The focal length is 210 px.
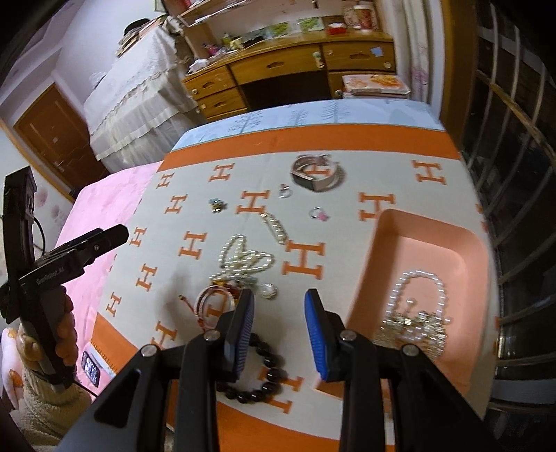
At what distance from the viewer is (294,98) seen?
1.100m

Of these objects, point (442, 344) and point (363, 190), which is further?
point (363, 190)

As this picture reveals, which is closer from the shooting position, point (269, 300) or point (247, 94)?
point (269, 300)

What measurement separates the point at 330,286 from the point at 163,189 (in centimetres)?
41.2

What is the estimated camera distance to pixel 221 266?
27.0 cm

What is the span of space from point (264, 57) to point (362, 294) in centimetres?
113.0

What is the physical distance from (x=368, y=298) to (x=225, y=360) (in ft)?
0.555

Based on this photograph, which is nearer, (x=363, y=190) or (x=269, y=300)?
(x=269, y=300)

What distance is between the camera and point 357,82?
61.3cm

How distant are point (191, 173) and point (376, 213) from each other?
36.2 cm

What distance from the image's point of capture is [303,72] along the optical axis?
0.807 meters

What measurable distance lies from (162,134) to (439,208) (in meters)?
1.636

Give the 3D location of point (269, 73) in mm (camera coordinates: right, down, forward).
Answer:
(-47, -853, 851)

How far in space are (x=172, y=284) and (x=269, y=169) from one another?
9.33 inches

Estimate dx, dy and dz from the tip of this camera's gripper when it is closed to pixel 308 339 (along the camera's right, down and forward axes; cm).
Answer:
(2.8, 6.5, 6.9)

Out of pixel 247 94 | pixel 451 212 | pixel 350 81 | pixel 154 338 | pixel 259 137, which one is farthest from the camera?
pixel 247 94

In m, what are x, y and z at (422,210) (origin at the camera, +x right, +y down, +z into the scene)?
(0.179, -0.035, 0.220)

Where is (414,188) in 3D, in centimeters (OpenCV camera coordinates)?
(18.1, -6.8, 23.7)

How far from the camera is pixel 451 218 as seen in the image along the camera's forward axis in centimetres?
20.1

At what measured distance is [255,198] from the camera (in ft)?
1.019

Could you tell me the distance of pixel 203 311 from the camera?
24.9 cm

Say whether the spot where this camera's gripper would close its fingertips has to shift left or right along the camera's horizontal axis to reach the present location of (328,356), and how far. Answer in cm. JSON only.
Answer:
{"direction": "right", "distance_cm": 1.7}

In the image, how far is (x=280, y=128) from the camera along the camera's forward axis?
0.387 m

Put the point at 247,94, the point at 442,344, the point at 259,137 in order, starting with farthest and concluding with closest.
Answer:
the point at 247,94 → the point at 259,137 → the point at 442,344

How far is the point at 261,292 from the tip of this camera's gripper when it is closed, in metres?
0.110

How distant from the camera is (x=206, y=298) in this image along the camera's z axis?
256 millimetres

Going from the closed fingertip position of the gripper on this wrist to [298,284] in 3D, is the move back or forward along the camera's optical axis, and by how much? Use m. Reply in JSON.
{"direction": "forward", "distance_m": 0.101}
